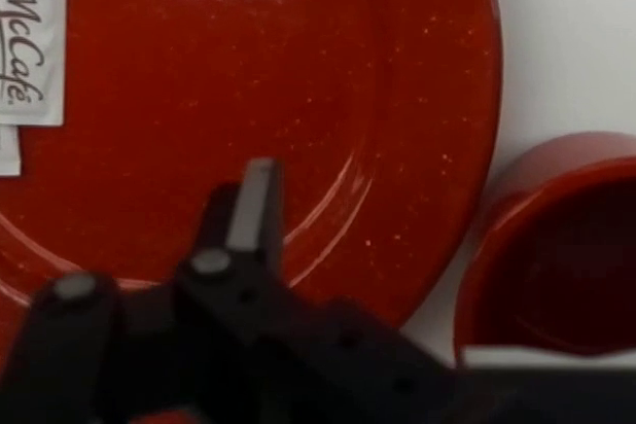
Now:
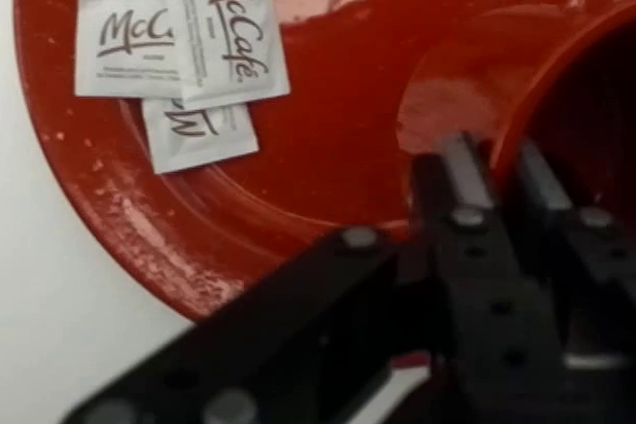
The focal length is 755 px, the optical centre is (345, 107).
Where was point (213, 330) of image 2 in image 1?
on the gripper
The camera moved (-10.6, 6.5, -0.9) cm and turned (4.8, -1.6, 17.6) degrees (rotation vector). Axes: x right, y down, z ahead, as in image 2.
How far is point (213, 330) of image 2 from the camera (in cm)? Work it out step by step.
Match in image 1: it moves with the camera, so can't triangulate
Depth ≈ 9.8 cm
